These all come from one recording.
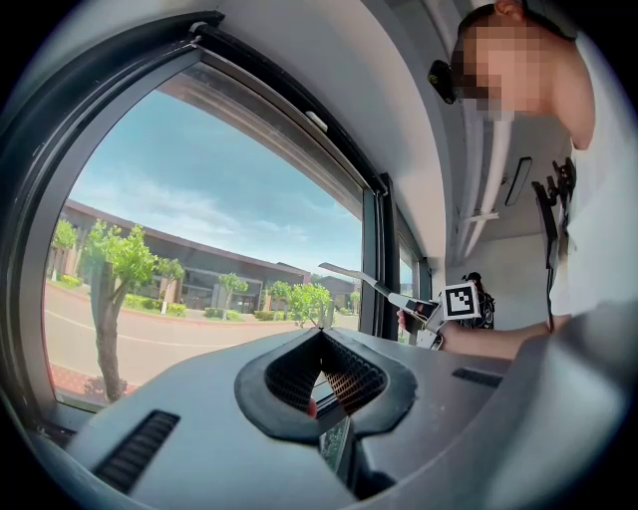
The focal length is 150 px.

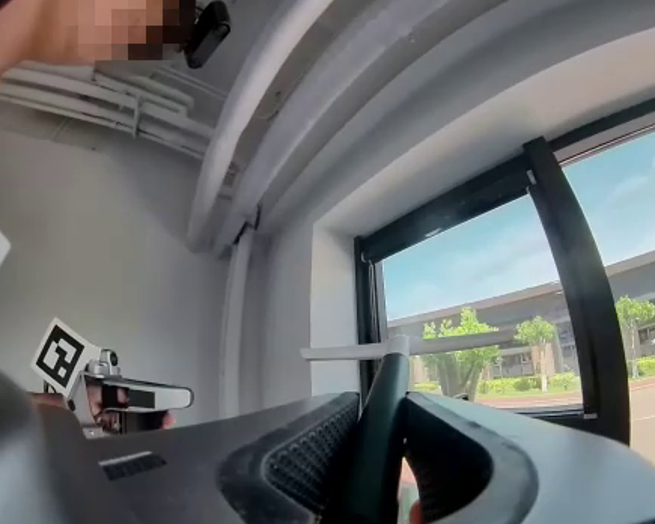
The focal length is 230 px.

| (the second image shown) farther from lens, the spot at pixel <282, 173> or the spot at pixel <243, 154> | The spot at pixel <243, 154> |
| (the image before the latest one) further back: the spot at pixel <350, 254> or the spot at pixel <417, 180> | The spot at pixel <417, 180> |
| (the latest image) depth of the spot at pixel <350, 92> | 0.777 metres |
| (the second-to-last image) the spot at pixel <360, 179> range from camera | 0.632 metres |
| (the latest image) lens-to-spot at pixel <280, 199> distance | 1.338 metres |
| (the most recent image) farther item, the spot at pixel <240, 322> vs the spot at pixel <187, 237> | The spot at pixel <187, 237> |
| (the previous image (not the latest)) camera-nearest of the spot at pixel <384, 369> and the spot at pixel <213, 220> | The spot at pixel <384, 369> |
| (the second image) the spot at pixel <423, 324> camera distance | 0.922 metres |
